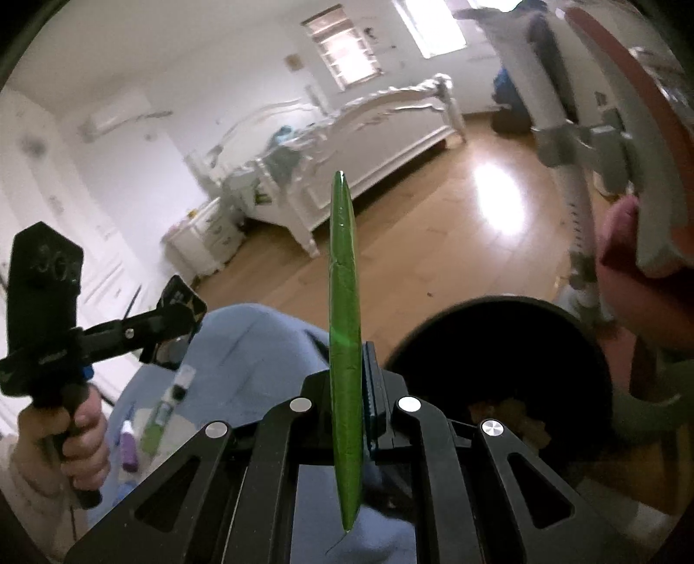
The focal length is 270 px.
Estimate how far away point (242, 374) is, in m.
0.273
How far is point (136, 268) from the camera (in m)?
1.646
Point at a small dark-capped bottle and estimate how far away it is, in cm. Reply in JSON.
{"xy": [180, 383], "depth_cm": 31.2}
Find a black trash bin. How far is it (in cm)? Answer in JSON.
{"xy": [498, 346], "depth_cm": 34.7}
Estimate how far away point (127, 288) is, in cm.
132.3
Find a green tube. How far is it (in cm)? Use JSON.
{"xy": [158, 418], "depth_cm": 28.9}
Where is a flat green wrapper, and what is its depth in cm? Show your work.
Position in the image: (344, 303)
Edges: (329, 351), (362, 351)
Size in pixels = 362 - 329 = 33 px
Physical size ≈ 1.2 cm
Depth = focal length * physical size / size in pixels = 270 * 1.2 / 33 = 9.8 cm
